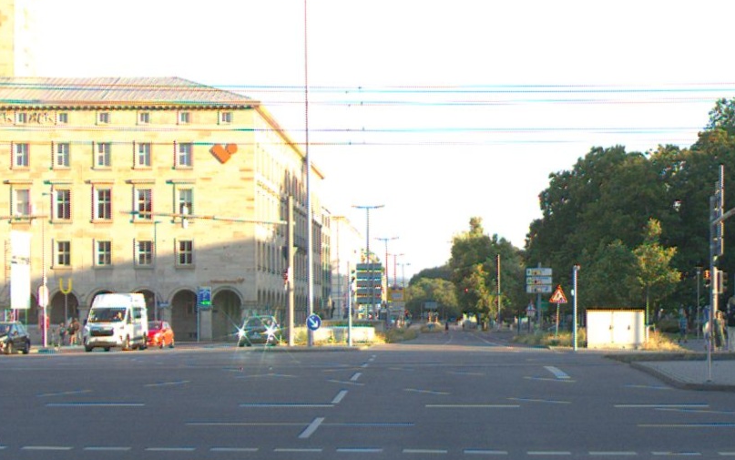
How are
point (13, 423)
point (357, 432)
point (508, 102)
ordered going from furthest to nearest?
1. point (508, 102)
2. point (13, 423)
3. point (357, 432)

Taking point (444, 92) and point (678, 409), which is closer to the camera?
point (678, 409)

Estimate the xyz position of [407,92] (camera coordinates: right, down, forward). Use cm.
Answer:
(100, -322, 3639)

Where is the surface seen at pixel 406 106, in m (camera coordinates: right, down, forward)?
(1.05, -3.08, 38.87)

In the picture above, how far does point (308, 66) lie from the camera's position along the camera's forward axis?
2371 inches

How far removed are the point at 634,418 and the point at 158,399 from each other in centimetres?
833

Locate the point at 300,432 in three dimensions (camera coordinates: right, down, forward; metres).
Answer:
(-0.84, 2.40, 18.30)

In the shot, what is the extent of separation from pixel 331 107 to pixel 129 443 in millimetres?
22569

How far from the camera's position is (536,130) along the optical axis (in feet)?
119

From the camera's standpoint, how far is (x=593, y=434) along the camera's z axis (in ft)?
58.2

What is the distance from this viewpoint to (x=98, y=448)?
1646 cm

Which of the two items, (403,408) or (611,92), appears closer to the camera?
(403,408)

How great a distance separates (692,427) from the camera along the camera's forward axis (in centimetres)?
1868

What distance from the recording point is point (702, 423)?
63.2ft

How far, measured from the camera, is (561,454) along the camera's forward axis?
15829 mm

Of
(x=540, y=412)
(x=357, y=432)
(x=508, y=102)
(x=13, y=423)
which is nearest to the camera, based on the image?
(x=357, y=432)

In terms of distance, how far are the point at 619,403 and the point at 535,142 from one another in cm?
1733

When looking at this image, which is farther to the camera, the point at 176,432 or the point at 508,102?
the point at 508,102

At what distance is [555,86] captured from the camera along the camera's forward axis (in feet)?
118

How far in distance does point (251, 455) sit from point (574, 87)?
2202cm

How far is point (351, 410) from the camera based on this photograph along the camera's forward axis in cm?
2211

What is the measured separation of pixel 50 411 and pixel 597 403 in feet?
27.4

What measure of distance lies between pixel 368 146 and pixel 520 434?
21.5 meters
